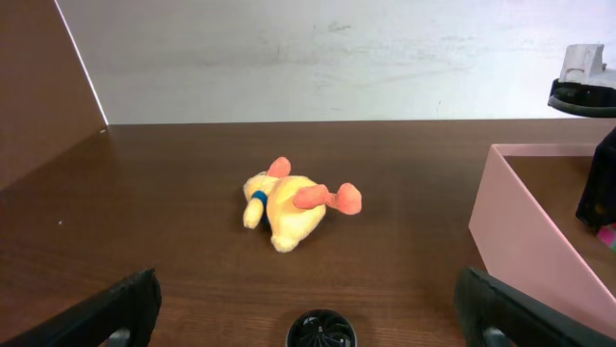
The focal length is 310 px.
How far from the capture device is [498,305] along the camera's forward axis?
0.245ft

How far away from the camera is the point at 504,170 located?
25.4 centimetres

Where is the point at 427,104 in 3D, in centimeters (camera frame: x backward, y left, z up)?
(-57.8, -21.9, 12.9)

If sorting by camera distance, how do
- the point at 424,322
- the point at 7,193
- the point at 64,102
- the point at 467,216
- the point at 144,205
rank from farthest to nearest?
the point at 64,102 > the point at 7,193 > the point at 144,205 > the point at 467,216 > the point at 424,322

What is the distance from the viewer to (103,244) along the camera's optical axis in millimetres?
362

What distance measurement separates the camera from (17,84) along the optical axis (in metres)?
0.508

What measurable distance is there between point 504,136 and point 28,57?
81.3 cm

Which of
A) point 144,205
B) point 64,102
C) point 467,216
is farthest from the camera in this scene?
point 64,102

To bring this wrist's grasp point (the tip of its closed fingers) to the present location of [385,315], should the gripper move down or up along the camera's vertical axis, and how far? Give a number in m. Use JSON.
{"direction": "down", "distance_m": 0.085}

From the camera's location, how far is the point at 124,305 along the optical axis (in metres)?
0.078

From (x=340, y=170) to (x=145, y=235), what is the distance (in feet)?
0.885

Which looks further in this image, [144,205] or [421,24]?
[421,24]

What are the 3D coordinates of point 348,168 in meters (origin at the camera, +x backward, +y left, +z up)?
(-0.467, -0.059, 0.009)

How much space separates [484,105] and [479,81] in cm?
4.7

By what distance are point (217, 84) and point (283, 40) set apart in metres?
0.158

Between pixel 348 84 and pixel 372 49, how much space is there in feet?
0.237

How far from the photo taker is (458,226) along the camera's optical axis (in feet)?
1.141

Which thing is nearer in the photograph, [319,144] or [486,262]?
[486,262]

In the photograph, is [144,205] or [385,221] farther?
[144,205]

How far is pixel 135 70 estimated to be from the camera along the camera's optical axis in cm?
61.5

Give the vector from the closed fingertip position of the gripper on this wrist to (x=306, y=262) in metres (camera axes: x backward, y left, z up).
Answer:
(-0.224, 0.002, -0.056)

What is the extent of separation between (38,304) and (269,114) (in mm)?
448

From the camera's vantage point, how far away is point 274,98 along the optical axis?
608 millimetres

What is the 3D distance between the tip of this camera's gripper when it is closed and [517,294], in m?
0.055

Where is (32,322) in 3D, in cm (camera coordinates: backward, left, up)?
(-28.1, 25.1, -13.4)

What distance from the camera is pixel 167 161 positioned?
52.5 centimetres

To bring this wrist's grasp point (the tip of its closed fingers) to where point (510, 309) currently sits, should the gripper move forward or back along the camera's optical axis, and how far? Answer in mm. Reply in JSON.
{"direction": "back", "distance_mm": 25}
